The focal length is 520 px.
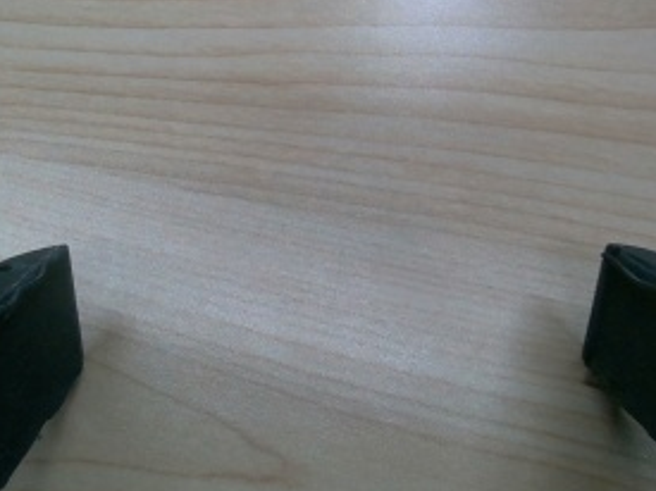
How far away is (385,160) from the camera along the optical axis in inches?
4.72

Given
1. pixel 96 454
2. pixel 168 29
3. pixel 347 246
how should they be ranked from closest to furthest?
pixel 96 454
pixel 347 246
pixel 168 29

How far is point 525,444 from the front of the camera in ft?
0.314

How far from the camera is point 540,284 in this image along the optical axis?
0.358ft

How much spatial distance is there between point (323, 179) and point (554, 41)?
2.94 inches

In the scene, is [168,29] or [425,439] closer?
[425,439]

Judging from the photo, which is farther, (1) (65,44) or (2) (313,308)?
(1) (65,44)

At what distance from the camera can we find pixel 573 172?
12.2 centimetres

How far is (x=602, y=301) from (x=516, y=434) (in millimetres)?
29

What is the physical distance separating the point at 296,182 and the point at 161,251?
0.033 metres

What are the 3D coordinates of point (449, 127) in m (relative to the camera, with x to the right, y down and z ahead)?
(0.029, -0.028, 0.125)

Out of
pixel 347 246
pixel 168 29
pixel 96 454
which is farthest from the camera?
pixel 168 29

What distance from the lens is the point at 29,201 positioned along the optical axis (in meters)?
0.110

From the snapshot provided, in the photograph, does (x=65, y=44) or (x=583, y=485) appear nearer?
(x=583, y=485)

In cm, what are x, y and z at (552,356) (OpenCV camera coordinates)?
(4.3, 2.1, 10.3)

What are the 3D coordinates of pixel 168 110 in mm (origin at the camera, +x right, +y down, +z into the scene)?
(-39, -33, 122)

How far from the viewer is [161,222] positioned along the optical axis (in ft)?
0.360

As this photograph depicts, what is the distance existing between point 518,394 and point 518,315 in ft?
0.051

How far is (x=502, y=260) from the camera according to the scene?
0.364ft

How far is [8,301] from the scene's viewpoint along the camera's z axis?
65mm

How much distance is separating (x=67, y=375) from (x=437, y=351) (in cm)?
6.7

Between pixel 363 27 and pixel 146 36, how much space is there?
58 mm

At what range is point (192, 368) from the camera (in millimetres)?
97
